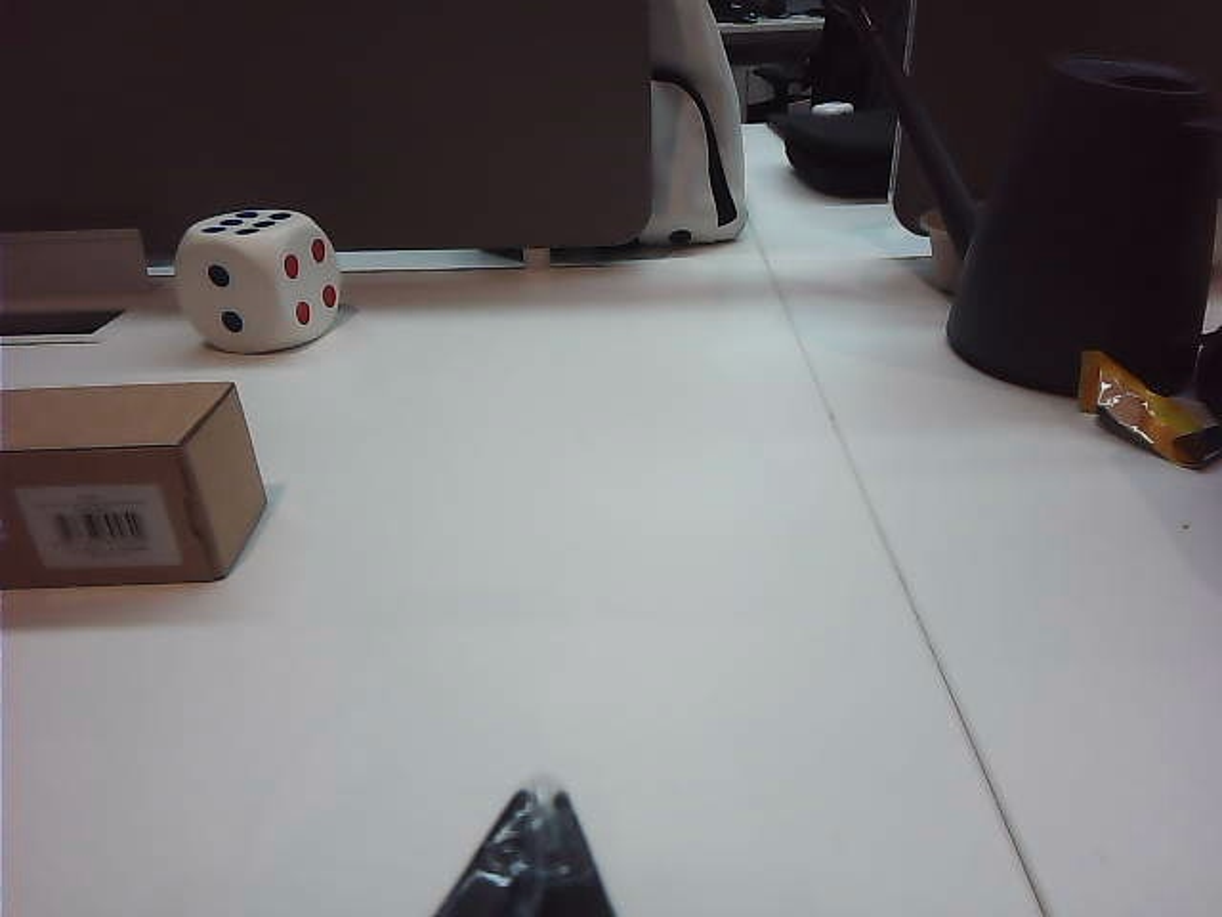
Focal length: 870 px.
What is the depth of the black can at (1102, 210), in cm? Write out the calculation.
True size ≈ 18.9 cm
Endpoints: (1056, 395), (1139, 63)
Apparent size = √((1139 - 1056)² + (395 - 63)²) = 342 px
Distance = focal length × true size / apparent size = 870 × 18.9 / 342 = 48.1 cm
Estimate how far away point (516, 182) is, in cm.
71.7
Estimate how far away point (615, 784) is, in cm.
27.9
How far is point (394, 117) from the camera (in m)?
0.690
